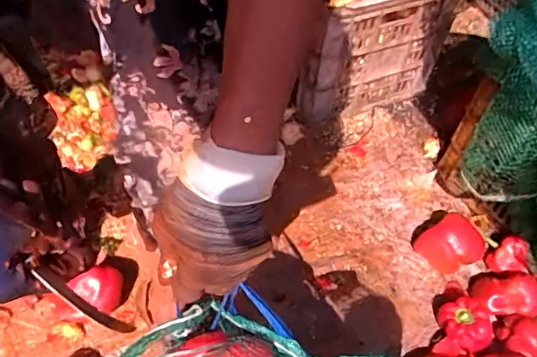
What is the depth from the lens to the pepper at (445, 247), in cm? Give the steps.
Opposite edges: (426, 260), (478, 228)
Real size across the line of sight ≈ 11.2 cm
Size in pixels = √((478 − 426)² + (260 − 228)²) = 61 px
Focal length ≈ 500 px
Distance = focal length × real size / size in pixels = 500 × 11.2 / 61 = 91.8 cm
